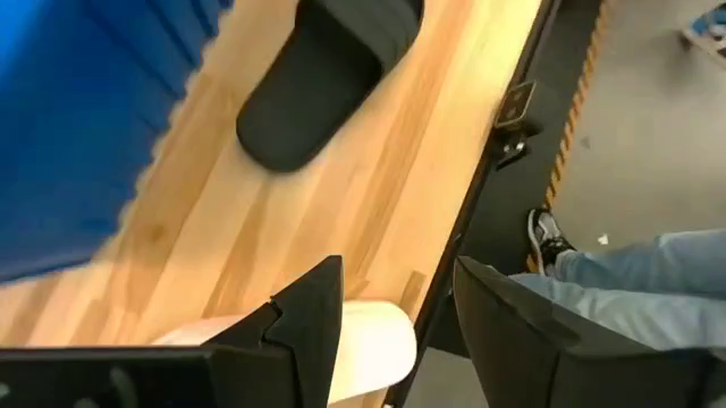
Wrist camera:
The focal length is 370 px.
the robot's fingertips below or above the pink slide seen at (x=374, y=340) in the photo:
above
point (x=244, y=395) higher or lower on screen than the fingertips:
lower
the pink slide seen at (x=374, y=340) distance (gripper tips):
239mm
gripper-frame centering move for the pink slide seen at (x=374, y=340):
3mm to the left, 168mm down
